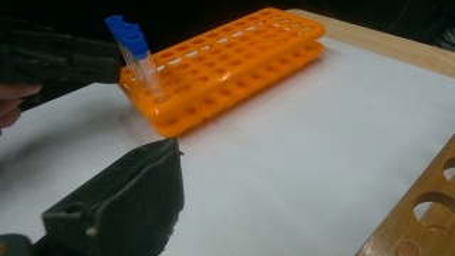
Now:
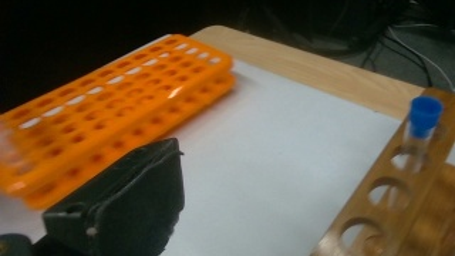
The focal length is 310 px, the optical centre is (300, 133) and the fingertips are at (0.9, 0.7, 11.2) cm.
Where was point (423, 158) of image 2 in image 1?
out of view
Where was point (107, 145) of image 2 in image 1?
[216, 92]
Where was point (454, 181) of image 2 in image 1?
out of view
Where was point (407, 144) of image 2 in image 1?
out of view
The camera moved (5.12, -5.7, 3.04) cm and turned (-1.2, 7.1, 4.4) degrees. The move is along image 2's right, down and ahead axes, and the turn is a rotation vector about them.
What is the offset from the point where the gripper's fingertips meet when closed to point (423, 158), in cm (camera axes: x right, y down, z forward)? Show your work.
In image 1: out of view, so can't triangulate
Estimated depth ≈ 18.4 cm
Right of the camera = (x − centre x) × depth / focal length = (423 − 300) × 18.4 / 310 = 7.3 cm
Down from the camera = (y − centre y) × depth / focal length = (158 − 133) × 18.4 / 310 = 1.5 cm
From the fingertips = (right, down, depth) − fingertips = (7.3, 1.5, 18.4) − (0.9, 0.7, 11.2) = (6.4, 0.8, 7.2) cm
Would the fingertips close on that exact spot? no
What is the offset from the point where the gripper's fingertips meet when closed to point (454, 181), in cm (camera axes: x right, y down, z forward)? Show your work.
In image 1: out of view, so can't triangulate
Estimated depth ≈ 25.4 cm
Right of the camera = (x − centre x) × depth / focal length = (454 − 300) × 25.4 / 310 = 12.6 cm
Down from the camera = (y − centre y) × depth / focal length = (181 − 133) × 25.4 / 310 = 3.9 cm
From the fingertips = (right, down, depth) − fingertips = (12.6, 3.9, 25.4) − (0.9, 0.7, 11.2) = (11.7, 3.2, 14.2) cm
Would the fingertips close on that exact spot? no
